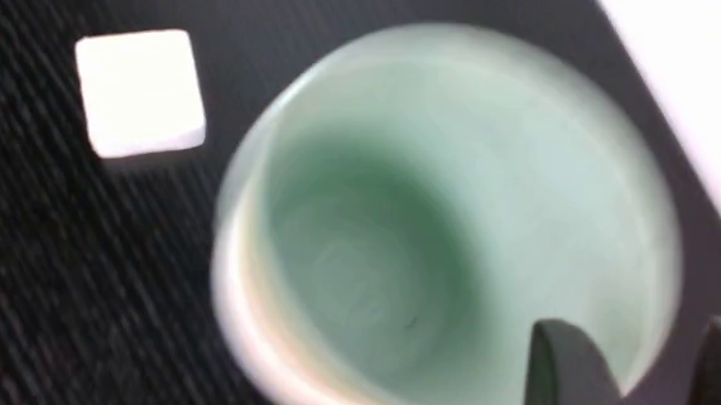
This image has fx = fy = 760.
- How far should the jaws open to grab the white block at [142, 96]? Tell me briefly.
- Roughly 3.9cm.
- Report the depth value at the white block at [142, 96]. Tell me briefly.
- Looks like 26.8cm.
